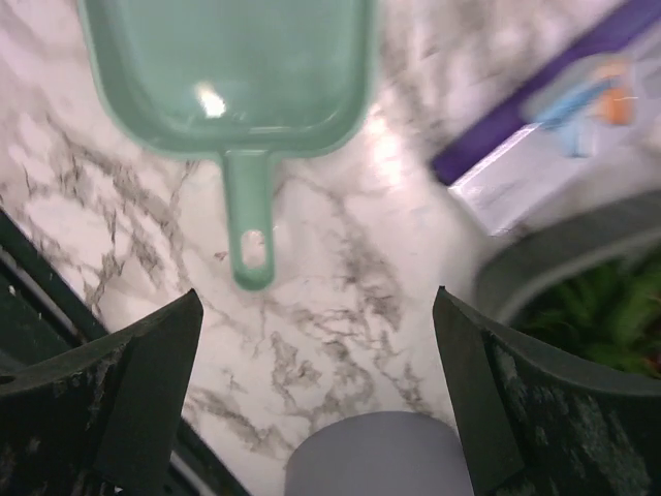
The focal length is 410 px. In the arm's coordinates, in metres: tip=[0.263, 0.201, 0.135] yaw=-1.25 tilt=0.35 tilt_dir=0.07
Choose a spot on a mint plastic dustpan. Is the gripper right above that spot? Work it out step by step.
Mint plastic dustpan: pixel (244, 85)
Spot straight below the gripper: (305, 178)
Offset right in the picture ≈ -0.031 m
Offset up in the picture ≈ 0.058 m
Picture right, in the arm's axes = (cos(yaw), sin(yaw)) = (cos(-1.25), sin(-1.25)) = (0.315, -0.949)
Picture up, in the arm's axes = (-sin(yaw), cos(yaw)) = (0.949, 0.315)
Move = offset right × picture right + offset up × picture up = -0.031 × (0.315, -0.949) + 0.058 × (0.949, 0.315) = (0.045, 0.048) m
New position = tip + move = (0.263, 0.201) + (0.045, 0.048) = (0.308, 0.249) m
Distance to move = √(0.045² + 0.048²) = 0.066 m
Lined up (within 0.02 m)? 0.066 ≥ 0.02, so no
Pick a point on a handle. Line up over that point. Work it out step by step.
Handle: pixel (246, 167)
Spot straight below the gripper: (305, 178)
Offset right in the picture ≈ -0.036 m
Offset up in the picture ≈ 0.009 m
Picture right, in the arm's axes = (cos(yaw), sin(yaw)) = (cos(-1.25), sin(-1.25)) = (0.315, -0.949)
Picture up, in the arm's axes = (-sin(yaw), cos(yaw)) = (0.949, 0.315)
Move = offset right × picture right + offset up × picture up = -0.036 × (0.315, -0.949) + 0.009 × (0.949, 0.315) = (-0.003, 0.037) m
New position = tip + move = (0.263, 0.201) + (-0.003, 0.037) = (0.260, 0.238) m
Distance to move = √((-0.003)² + 0.037²) = 0.037 m
Lined up before the move (within 0.02 m)? 0.037 ≥ 0.02, so no
